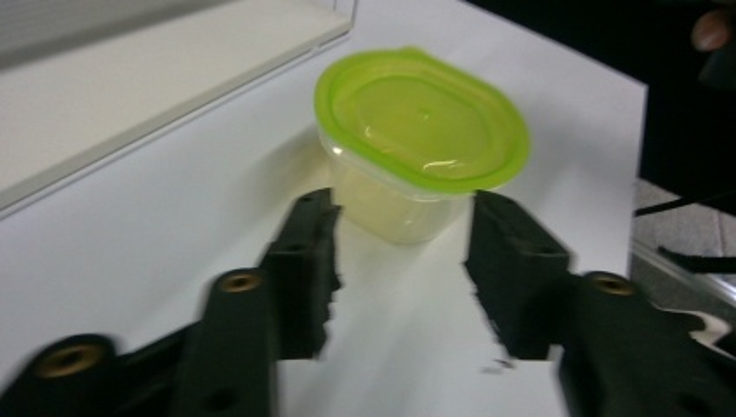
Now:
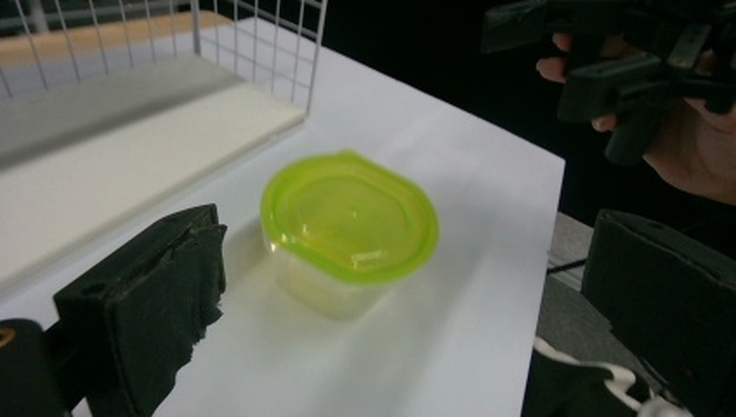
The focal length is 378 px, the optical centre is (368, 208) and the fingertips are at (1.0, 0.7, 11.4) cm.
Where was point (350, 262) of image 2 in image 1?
[423, 171]
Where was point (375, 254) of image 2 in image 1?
[451, 164]
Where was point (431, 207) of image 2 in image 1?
[517, 115]
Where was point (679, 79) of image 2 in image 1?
out of view
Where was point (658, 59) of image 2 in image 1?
out of view
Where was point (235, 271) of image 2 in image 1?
[280, 189]
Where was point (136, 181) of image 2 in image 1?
[165, 85]
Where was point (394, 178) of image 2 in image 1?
[470, 80]
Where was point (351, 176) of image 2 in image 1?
[418, 76]
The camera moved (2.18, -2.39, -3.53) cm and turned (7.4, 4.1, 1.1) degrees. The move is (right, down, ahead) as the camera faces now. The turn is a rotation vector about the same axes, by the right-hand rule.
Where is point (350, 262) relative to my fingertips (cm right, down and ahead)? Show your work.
Match in image 1: (423, 171)
Lens distortion: small
Without the rotation = (423, 171) rotated by (-7.4, -4.1, -1.1) degrees = (395, 219)
Parallax in x = 395 − 350 = 45 px
Pixels from centre = 395 − 368 = 27 px
Depth = (focal length × move right − pixels from centre × move ahead) ÷ parallax = (378 × 2.18 − 27 × (-3.53)) ÷ 45 = (824.04 − (-95.31)) ÷ 45 = 919.35 ÷ 45 = 20.4 cm
Right of the camera = (x − centre x) × depth ÷ focal length = (350 − 368) × 20.4 ÷ 378 = -1.0 cm
Down from the camera = (y − centre y) × depth ÷ focal length = (262 − 208) × 20.4 ÷ 378 = 2.9 cm
From the fingertips = (right, down, depth) − fingertips = (-1.0, 2.9, 20.4) − (1.0, 0.7, 11.4) = (-2.0, 2.2, 9.0) cm
Between the fingers? no
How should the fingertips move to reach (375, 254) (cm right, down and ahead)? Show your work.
Match in image 1: (451, 164)
Lens distortion: small
Without the rotation = (451, 164) rotated by (-7.4, -4.1, -1.1) degrees = (422, 212)
Parallax in x = 422 − 375 = 47 px
Pixels from centre = 422 − 368 = 54 px
Depth = (focal length × move right − pixels from centre × move ahead) ÷ parallax = (378 × 2.18 − 54 × (-3.53)) ÷ 47 = (824.04 − (-190.62)) ÷ 47 = 1014.66 ÷ 47 = 21.6 cm
Right of the camera = (x − centre x) × depth ÷ focal length = (375 − 368) × 21.6 ÷ 378 = 0.4 cm
Down from the camera = (y − centre y) × depth ÷ focal length = (254 − 208) × 21.6 ÷ 378 = 2.6 cm
From the fingertips = (right, down, depth) − fingertips = (0.4, 2.6, 21.6) − (1.0, 0.7, 11.4) = (-0.6, 1.9, 10.2) cm
Between the fingers? no
